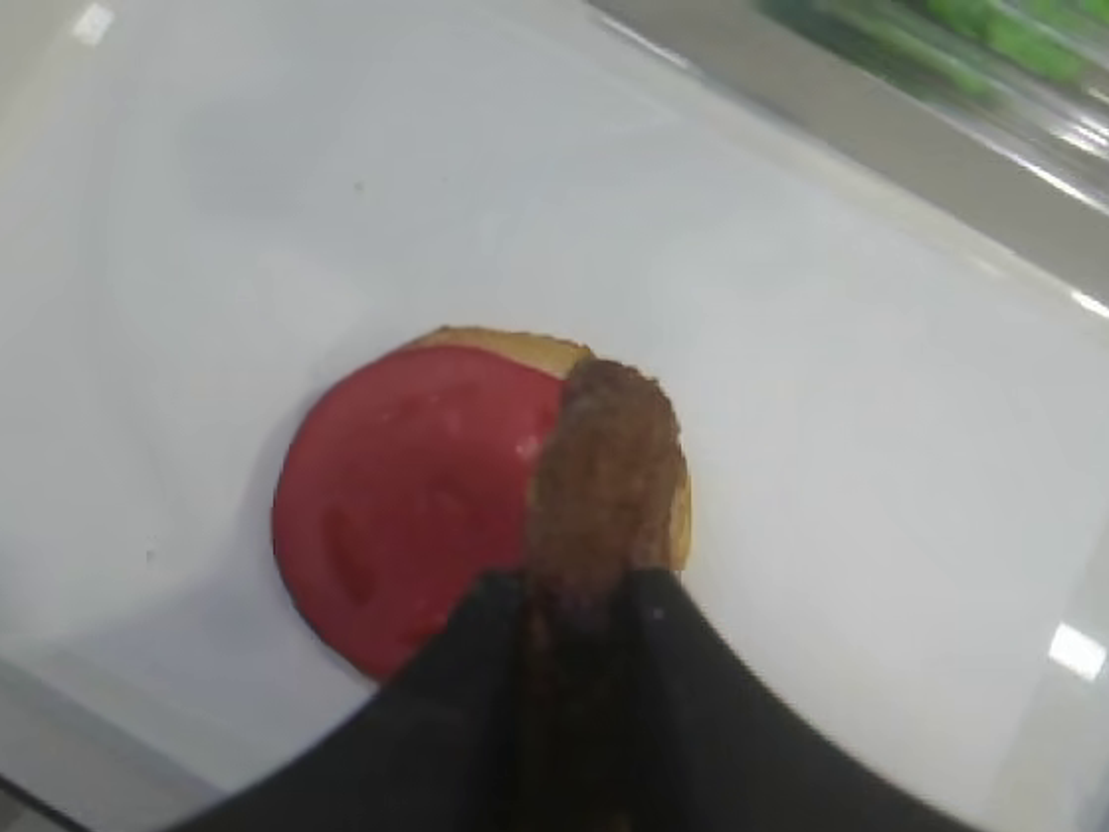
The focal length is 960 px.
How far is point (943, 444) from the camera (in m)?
0.264
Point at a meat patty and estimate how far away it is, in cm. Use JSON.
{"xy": [603, 464], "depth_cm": 12.1}
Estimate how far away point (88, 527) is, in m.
0.242
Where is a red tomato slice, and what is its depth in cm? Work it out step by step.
Position in the image: (408, 508)
Opposite edges: (348, 660), (465, 327)
Apparent size = sqrt((465 - 348)^2 + (660 - 327)^2) = 353 px
True size: about 8.3 cm
Depth = focal length * true size / apparent size = 960 * 8.3 / 353 = 22.6 cm
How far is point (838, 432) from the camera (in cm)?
26.3
